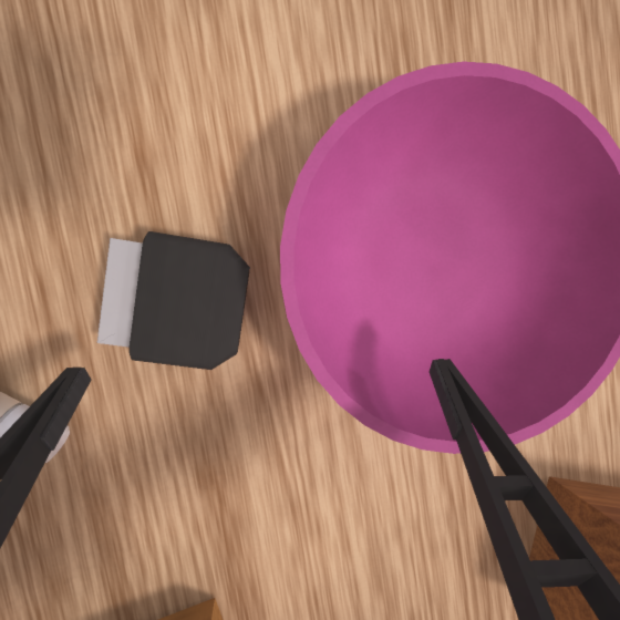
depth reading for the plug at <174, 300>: 9.7 cm
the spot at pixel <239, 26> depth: 10.3 cm
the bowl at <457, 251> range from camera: 11.1 cm
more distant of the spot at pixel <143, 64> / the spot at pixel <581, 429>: The spot at pixel <581, 429>
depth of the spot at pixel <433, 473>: 11.9 cm
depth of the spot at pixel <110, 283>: 9.7 cm
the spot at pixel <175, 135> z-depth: 10.3 cm
